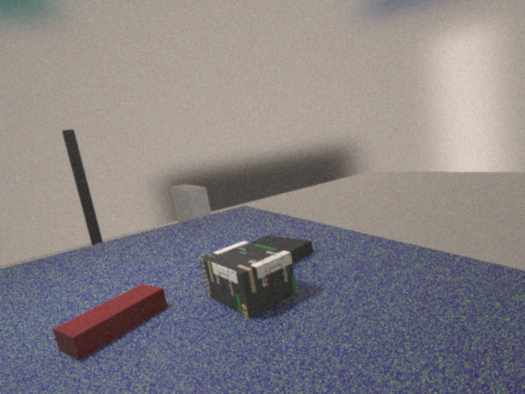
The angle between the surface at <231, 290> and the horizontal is 90°.
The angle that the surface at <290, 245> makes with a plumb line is 90°.
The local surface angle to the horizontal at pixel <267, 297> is 90°.
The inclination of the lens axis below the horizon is 9°.
